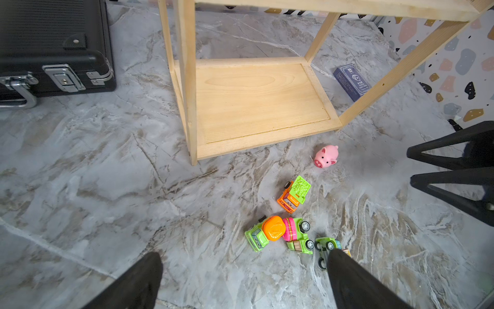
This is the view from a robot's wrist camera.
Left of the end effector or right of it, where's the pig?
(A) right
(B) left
A
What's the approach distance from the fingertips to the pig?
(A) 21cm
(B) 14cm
A
